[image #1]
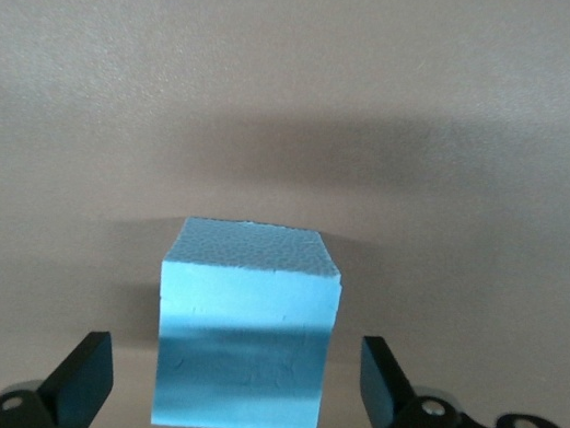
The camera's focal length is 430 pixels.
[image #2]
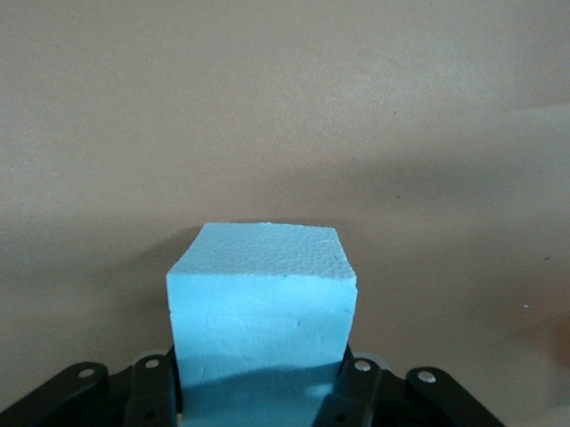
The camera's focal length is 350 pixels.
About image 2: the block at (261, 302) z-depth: 103mm
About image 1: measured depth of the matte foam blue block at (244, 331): 139mm
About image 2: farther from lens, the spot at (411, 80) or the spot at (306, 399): The spot at (411, 80)
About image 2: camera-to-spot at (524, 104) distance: 202mm
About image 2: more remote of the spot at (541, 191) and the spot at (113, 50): The spot at (541, 191)
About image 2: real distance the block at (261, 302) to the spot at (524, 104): 200mm
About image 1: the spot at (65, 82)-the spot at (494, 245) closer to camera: The spot at (65, 82)
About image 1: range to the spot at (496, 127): 190mm
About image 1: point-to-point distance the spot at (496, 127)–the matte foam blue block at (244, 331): 141mm
